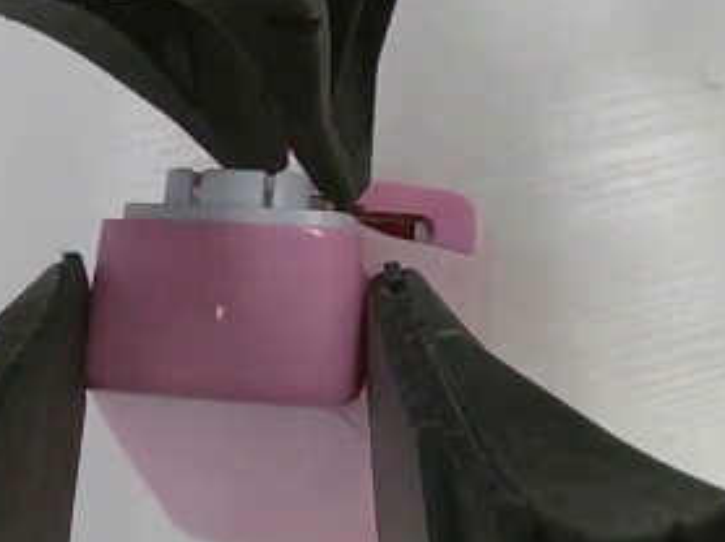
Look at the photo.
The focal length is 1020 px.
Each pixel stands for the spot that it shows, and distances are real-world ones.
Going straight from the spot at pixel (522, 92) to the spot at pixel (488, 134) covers 1.9cm.
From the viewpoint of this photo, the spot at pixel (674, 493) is 7.4cm away.
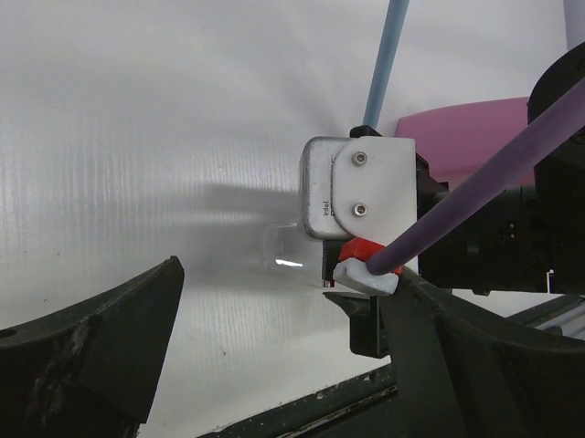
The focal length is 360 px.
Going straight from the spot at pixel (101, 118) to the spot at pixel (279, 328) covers 20.2cm.
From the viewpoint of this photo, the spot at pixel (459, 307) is 9.2cm away.
